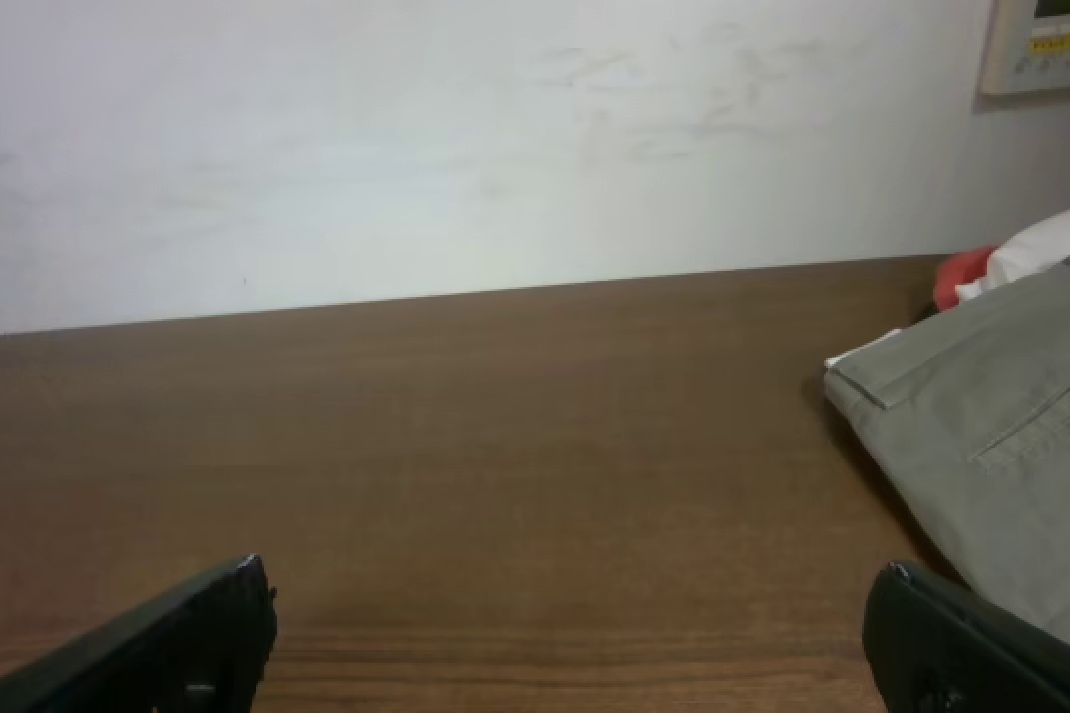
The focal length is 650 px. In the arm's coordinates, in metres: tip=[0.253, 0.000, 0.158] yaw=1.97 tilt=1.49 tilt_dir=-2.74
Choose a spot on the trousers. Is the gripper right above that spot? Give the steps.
Trousers: pixel (1051, 436)
Where the gripper would land: below the picture
Gap right in the picture ≈ 0.228 m
Gap up in the picture ≈ 0.194 m
Picture right, in the arm's axes = (cos(yaw), sin(yaw)) = (cos(1.97), sin(1.97)) = (-0.389, 0.921)
Picture up, in the arm's axes = (-sin(yaw), cos(yaw)) = (-0.921, -0.389)
Move = gap right × picture right + gap up × picture up = 0.228 × (-0.389, 0.921) + 0.194 × (-0.921, -0.389) = (-0.267, 0.135) m
New position = tip + move = (0.253, 0.000) + (-0.267, 0.135) = (-0.014, 0.135) m
Distance to move = √((-0.267)² + 0.135²) = 0.299 m
Lined up (within 0.02 m)? 0.299 ≥ 0.02, so no
